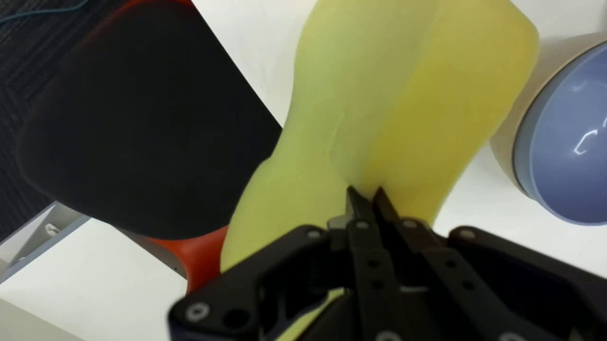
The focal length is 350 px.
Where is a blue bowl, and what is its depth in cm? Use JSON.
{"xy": [572, 137], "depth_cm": 34.1}
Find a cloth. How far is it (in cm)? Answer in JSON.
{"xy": [455, 103], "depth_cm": 14.9}
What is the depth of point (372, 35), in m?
0.17
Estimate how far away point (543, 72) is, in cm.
28.8
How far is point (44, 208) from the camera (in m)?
1.11
